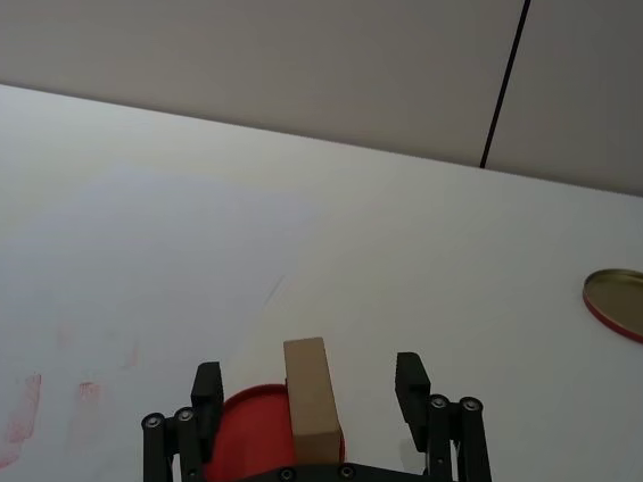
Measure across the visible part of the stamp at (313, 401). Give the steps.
True span: about 1.6 cm
Opposite edges: (289, 404), (333, 399)
Span in pixels = sqrt((333 - 289)^2 + (404 - 399)^2) = 44 px
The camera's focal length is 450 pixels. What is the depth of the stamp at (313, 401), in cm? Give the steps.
Distance from the camera = focal length * true span / span in pixels = 450 * 1.6 / 44 = 16.4 cm
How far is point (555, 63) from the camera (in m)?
0.360
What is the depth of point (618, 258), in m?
0.321
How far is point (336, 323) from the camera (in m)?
0.275
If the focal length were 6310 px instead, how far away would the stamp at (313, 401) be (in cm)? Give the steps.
Distance from the camera = focal length * true span / span in pixels = 6310 * 1.6 / 44 = 229.5 cm
